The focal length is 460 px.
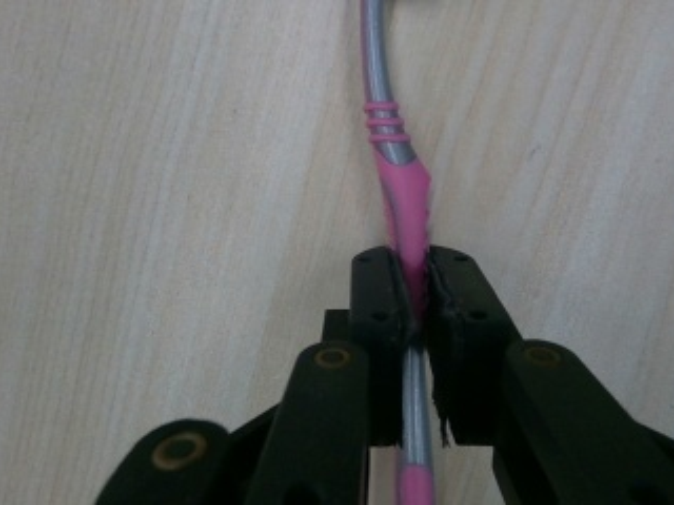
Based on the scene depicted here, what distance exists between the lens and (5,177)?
113 millimetres

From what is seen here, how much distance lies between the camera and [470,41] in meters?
0.105

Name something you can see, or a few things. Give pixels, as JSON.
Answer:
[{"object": "toothbrush", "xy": [401, 198]}]

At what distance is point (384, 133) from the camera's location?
10.4 centimetres

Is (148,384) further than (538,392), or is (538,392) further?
(148,384)

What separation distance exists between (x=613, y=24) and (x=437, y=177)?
0.056 m

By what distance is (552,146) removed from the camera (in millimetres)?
106

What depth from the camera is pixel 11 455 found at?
12.0 centimetres

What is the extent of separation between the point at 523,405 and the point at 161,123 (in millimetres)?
98

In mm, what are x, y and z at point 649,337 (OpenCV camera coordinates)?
(80, 22, 110)

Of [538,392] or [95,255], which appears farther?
[95,255]

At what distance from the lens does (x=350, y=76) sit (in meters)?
0.107

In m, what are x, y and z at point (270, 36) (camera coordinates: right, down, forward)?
(-0.015, -0.050, 0.107)

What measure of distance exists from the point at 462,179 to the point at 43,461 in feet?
0.412

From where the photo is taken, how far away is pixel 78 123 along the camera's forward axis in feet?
0.365

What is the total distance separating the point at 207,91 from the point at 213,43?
0.44 inches

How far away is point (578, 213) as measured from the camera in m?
0.108
